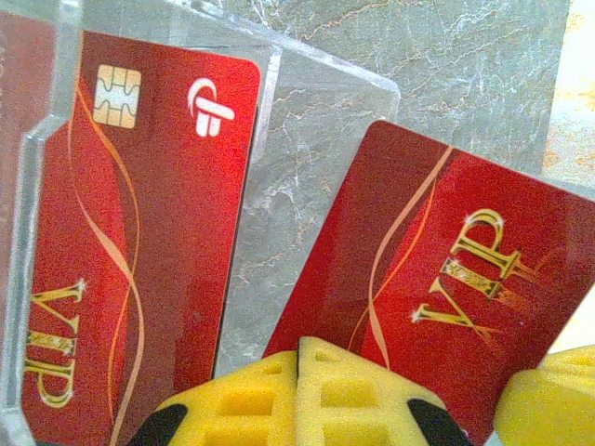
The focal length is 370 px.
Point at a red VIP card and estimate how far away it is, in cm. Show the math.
Position in the image: (449, 267)
Opposite edges: (321, 231), (557, 333)
Size in pixels = sqrt((557 - 321)^2 + (333 - 231)^2) = 257 px
Physical size ≈ 5.2 cm
Depth = focal length * physical size / size in pixels = 370 * 5.2 / 257 = 7.5 cm
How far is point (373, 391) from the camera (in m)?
0.068
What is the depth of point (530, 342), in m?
0.074
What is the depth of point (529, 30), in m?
0.286
